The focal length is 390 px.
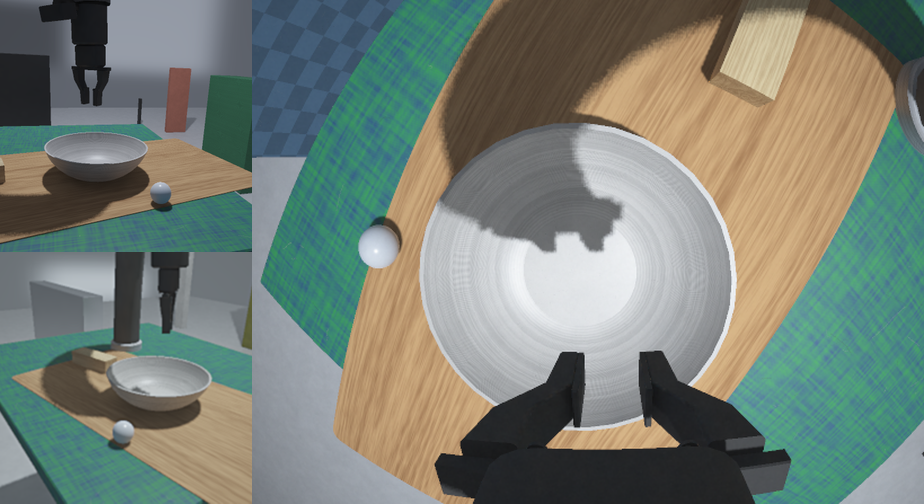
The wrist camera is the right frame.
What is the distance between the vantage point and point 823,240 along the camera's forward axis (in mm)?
259

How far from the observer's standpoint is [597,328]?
0.913 ft

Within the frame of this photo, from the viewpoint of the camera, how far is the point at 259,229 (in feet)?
3.323

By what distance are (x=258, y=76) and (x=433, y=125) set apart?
0.391 m

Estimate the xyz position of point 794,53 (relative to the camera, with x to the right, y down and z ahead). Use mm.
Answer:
(151, -149, 234)

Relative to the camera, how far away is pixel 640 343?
0.268 m

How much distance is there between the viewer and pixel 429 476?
12.90 inches

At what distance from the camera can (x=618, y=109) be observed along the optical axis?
0.253m

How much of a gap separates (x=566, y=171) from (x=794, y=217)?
16.8cm

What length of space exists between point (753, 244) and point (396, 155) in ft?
0.908

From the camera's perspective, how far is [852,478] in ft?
0.990

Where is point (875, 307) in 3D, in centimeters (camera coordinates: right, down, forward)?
(24.5, 4.6, 26.6)

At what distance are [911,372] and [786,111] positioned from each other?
28.3 centimetres

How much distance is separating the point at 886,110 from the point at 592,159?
0.243m

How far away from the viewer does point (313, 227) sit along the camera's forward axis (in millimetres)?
286

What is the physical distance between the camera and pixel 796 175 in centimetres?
25.1

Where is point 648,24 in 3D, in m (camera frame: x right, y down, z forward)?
(0.041, -0.161, 0.239)
